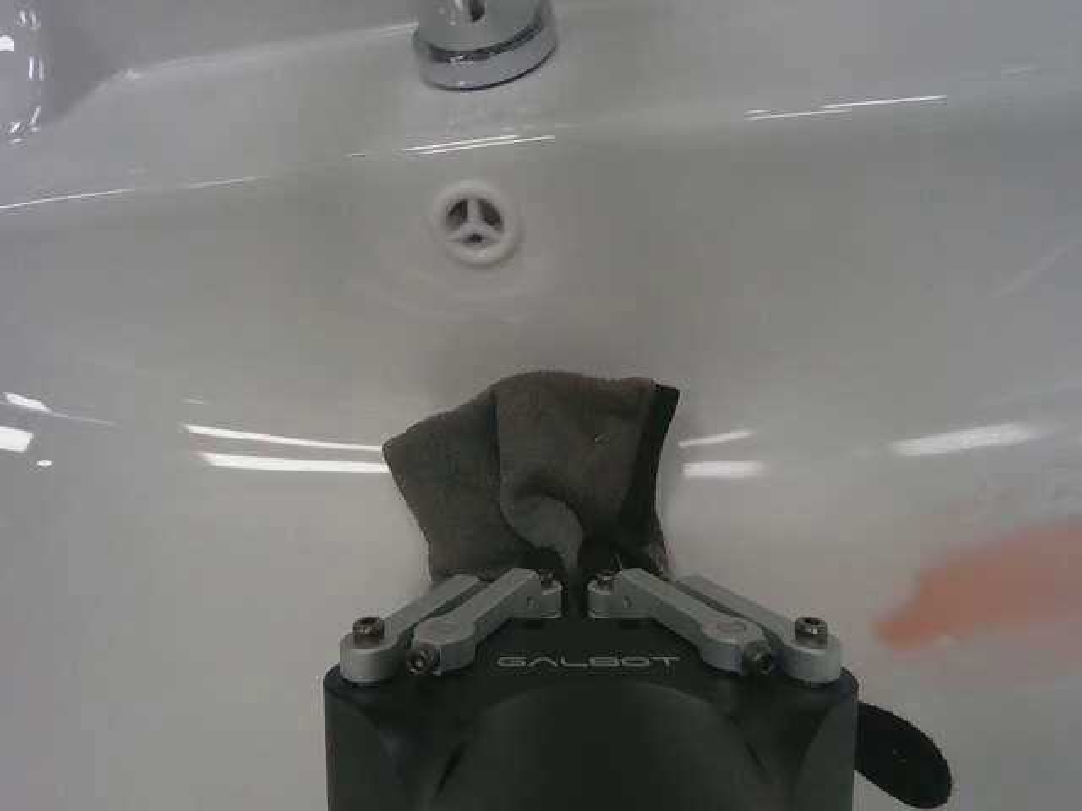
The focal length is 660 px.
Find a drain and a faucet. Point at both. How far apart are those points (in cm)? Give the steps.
Drain: at (475, 223), depth: about 21.3 cm
Faucet: at (470, 43), depth: about 21.7 cm
Gap across the image: about 6.1 cm
Depth gap = 21.7 - 21.3 = 0.4 cm
Straight-line distance = sqrt(gap across the image^2 + depth gap^2) = sqrt(6.1^2 + 0.4^2) = 6.1 cm
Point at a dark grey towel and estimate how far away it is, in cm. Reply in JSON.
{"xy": [535, 473], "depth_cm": 20.6}
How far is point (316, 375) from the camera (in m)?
0.257
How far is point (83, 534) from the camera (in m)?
0.275
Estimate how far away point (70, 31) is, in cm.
27.1
